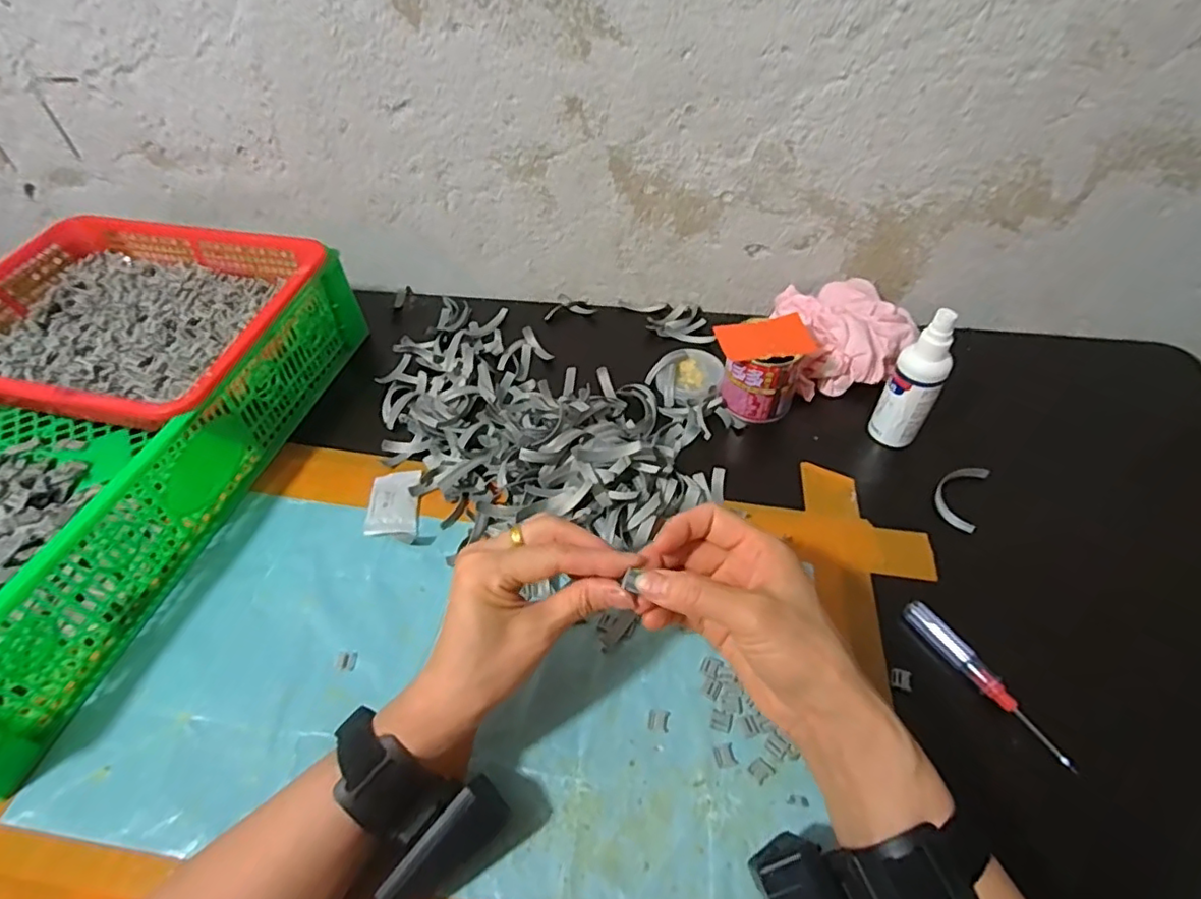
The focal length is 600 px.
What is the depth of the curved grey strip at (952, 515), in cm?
49.6
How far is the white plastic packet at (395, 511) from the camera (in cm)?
49.6
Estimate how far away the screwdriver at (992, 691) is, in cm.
39.3
